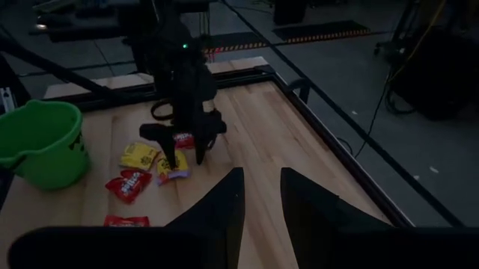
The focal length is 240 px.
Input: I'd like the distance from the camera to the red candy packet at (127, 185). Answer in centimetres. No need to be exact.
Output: 50
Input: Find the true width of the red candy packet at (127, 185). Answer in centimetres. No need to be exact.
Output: 6
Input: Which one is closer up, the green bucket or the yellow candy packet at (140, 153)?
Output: green bucket
